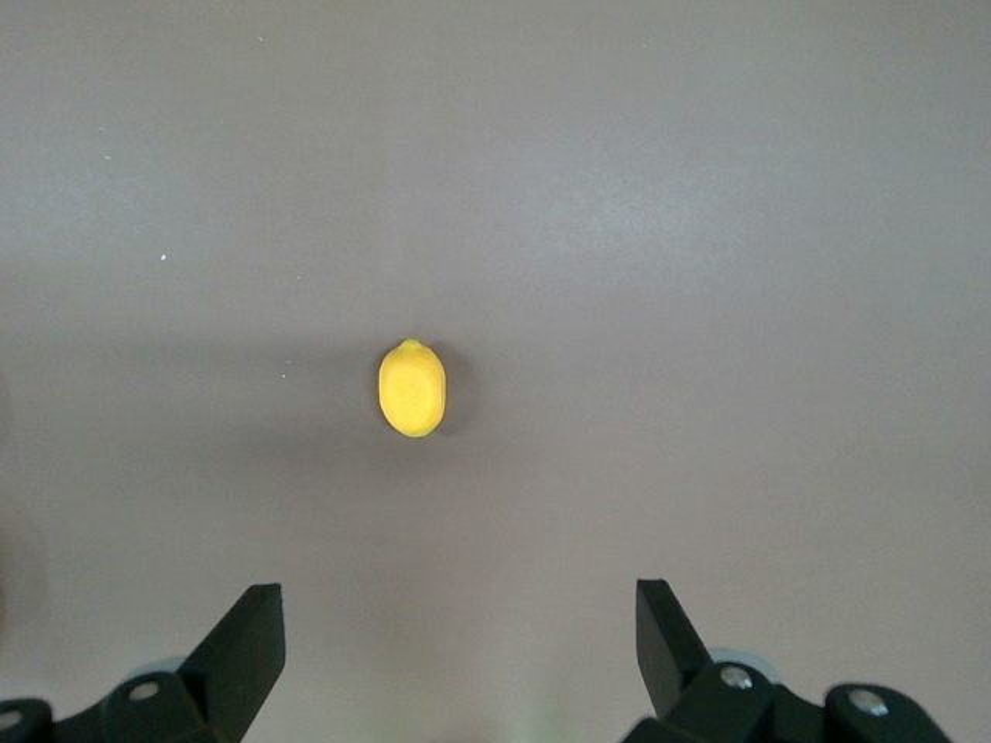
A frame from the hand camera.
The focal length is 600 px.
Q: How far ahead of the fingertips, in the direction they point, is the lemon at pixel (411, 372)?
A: I'd say 37.0cm.
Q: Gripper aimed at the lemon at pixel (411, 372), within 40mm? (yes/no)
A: No
